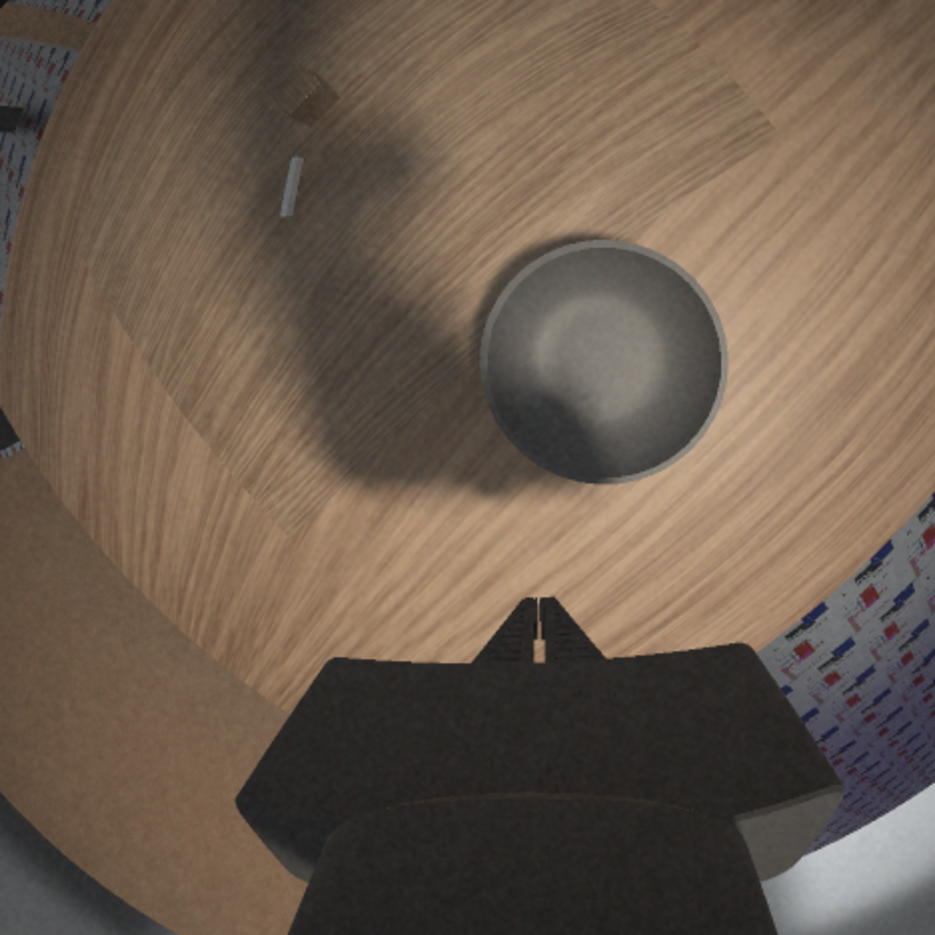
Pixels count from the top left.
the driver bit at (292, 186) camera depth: 15 centimeters
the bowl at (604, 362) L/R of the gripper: right
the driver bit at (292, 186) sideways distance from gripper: 12 centimeters to the left
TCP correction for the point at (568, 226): 1 centimeter to the right, 14 centimeters up
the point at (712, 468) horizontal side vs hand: right
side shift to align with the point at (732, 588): 11 centimeters to the right
